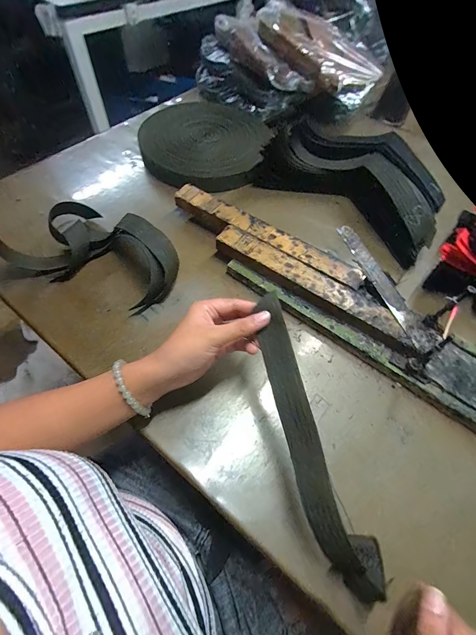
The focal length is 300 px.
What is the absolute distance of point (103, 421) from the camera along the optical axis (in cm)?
30.0

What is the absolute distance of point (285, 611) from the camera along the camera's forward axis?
372mm

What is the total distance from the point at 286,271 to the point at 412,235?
0.691 feet

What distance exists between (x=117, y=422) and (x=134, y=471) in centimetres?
16.6

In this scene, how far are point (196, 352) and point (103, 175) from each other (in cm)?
56.3

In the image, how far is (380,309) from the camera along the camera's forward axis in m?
0.40

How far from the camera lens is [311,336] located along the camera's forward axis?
416 mm

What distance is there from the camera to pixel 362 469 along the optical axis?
0.33m

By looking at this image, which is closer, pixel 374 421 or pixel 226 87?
pixel 374 421

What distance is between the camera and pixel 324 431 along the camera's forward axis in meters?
0.35

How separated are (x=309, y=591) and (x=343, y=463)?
0.12 m

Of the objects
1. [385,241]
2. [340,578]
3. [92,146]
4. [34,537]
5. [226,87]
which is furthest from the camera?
[226,87]

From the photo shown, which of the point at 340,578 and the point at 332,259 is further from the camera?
the point at 332,259

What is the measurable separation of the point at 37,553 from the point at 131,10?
5.524 ft

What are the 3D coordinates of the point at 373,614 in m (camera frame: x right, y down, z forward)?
(0.122, 0.268, 0.268)

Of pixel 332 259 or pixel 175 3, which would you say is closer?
pixel 332 259

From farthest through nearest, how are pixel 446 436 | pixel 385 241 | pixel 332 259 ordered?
pixel 385 241, pixel 332 259, pixel 446 436

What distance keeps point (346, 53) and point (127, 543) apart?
3.013ft

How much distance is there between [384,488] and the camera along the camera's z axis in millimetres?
322

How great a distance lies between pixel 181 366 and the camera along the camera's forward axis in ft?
0.93

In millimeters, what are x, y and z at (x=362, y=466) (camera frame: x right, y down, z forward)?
(138, 166, 331)

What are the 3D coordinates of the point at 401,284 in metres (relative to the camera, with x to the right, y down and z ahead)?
(0.257, -0.053, 0.470)

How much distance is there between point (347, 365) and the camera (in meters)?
0.39
